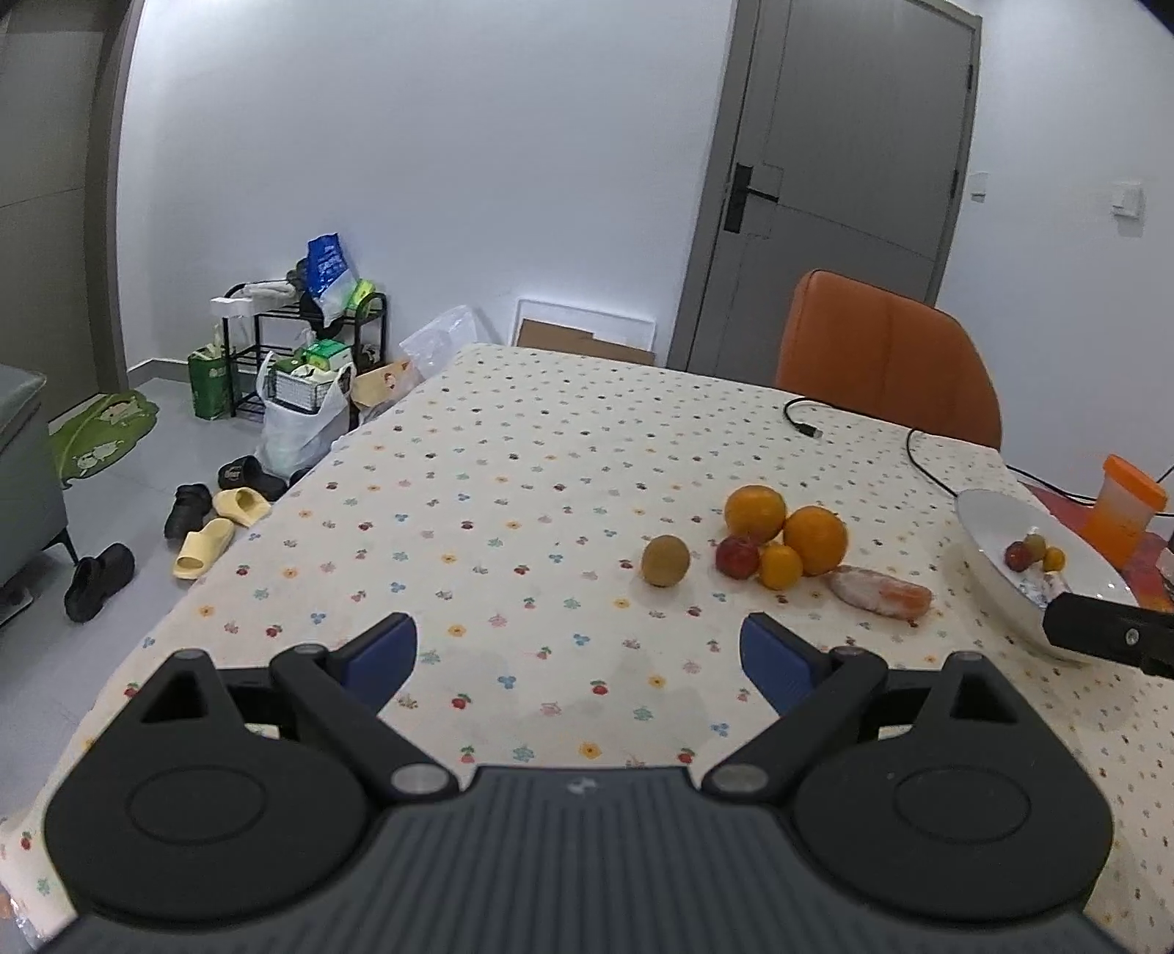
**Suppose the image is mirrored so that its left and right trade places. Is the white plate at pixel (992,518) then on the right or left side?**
left

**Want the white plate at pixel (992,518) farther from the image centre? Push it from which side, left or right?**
left

